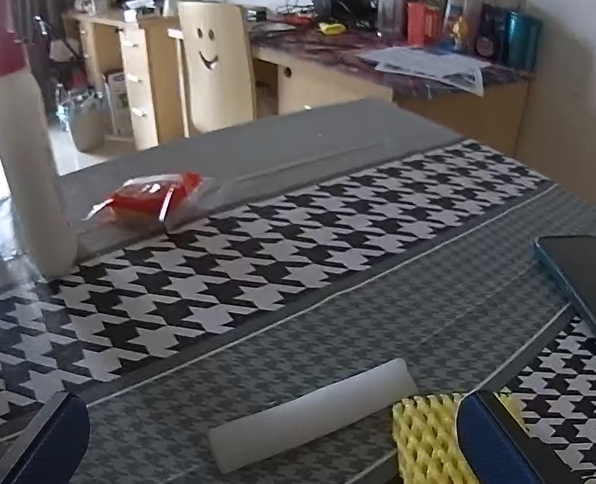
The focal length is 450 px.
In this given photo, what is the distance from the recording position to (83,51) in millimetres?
2472

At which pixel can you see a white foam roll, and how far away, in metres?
(312, 413), 0.199 metres

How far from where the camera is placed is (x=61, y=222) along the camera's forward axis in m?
0.275

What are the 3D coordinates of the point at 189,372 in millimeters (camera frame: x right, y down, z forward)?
(-58, 70, 228)

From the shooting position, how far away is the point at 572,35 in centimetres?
86.2

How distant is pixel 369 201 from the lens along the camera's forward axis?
1.252 ft

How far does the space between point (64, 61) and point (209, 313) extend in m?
2.994

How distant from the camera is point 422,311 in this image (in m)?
0.273

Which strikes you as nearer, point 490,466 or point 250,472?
point 490,466

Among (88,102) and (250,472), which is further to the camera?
(88,102)

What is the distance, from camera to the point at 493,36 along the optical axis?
3.217ft

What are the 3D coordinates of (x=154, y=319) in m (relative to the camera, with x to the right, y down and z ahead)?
(-0.087, 0.047, 0.259)

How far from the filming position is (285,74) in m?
0.946

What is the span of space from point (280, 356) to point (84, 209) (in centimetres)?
23.5

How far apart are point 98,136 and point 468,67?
2110mm

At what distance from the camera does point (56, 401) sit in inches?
3.50

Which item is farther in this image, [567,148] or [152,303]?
[567,148]

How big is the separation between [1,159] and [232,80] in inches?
35.63
